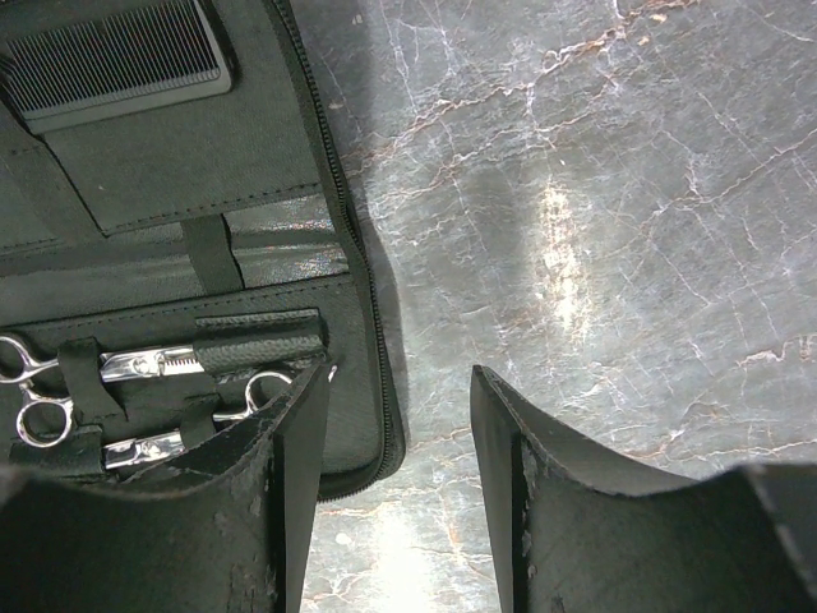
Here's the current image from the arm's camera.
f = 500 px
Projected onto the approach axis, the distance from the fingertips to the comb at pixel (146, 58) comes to 3.1 inches.
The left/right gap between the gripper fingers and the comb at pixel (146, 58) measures 3.1 inches left.
